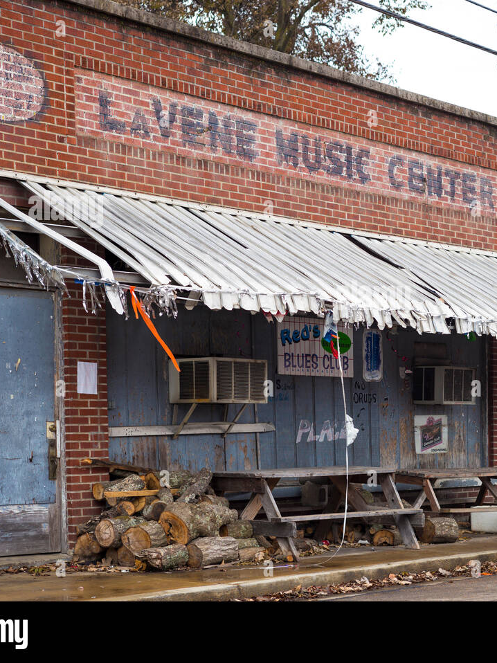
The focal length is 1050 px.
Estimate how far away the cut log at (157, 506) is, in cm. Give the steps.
Edge pixels: (170, 489), (146, 519)
Actual size ≈ 36.6 cm
Size in pixels = √((170 - 146)² + (519 - 489)²) = 38 px
Depth = focal length × actual size / size in pixels = 1050 × 36.6 / 38 = 1011.3 cm
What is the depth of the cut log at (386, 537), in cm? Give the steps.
Edge pixels: (372, 538), (400, 537)
Actual size ≈ 32.0 cm
Size in pixels = √((400 - 372)² + (538 - 537)²) = 28 px
Depth = focal length × actual size / size in pixels = 1050 × 32.0 / 28 = 1200.0 cm
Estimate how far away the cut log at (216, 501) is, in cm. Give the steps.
Edge pixels: (199, 497), (229, 504)
Actual size ≈ 31.5 cm
Size in pixels = √((229 - 199)² + (504 - 497)²) = 31 px
Depth = focal length × actual size / size in pixels = 1050 × 31.5 / 31 = 1066.9 cm
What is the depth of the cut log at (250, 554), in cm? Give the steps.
Edge pixels: (239, 556), (265, 555)
Actual size ≈ 26.1 cm
Size in pixels = √((265 - 239)² + (556 - 555)²) = 26 px
Depth = focal length × actual size / size in pixels = 1050 × 26.1 / 26 = 1054.0 cm
